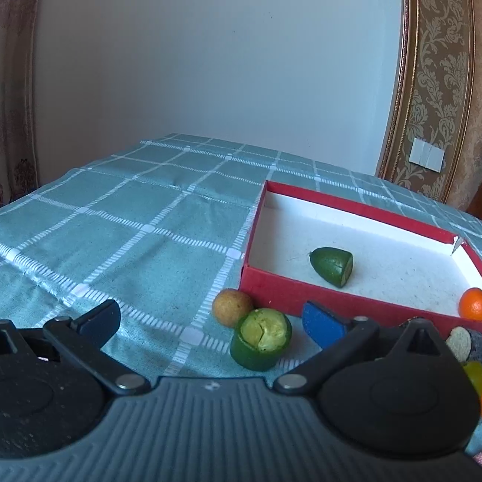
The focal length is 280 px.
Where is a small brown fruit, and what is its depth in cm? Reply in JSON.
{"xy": [231, 305], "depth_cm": 17.2}
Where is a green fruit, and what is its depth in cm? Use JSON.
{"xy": [332, 263], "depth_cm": 22.0}
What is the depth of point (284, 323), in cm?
14.8
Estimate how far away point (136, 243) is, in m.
0.253
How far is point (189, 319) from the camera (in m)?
0.184
